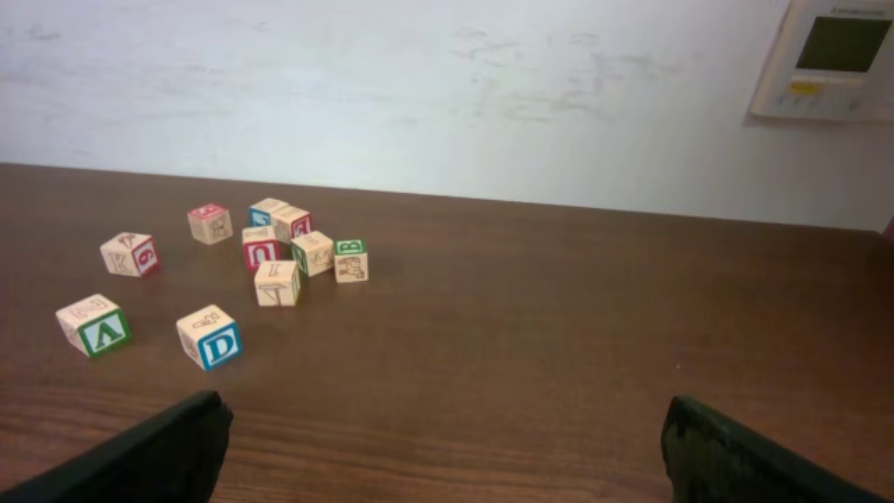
The picture puts the red-faced cube at 259,238 at a depth of 17.2 inches.
Edge to edge, the pale tan-marked cube at 210,217 spans 1.5 inches.
Measured from the camera, the pale tan-marked cube at 210,217 is 18.6 inches away.
